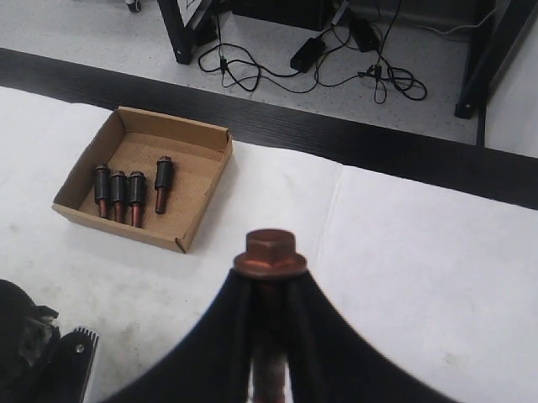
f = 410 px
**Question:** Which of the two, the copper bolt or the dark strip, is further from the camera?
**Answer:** the dark strip

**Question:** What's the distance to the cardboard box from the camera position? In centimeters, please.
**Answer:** approximately 51.0 centimetres

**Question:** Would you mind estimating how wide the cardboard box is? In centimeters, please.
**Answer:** approximately 16.8 centimetres

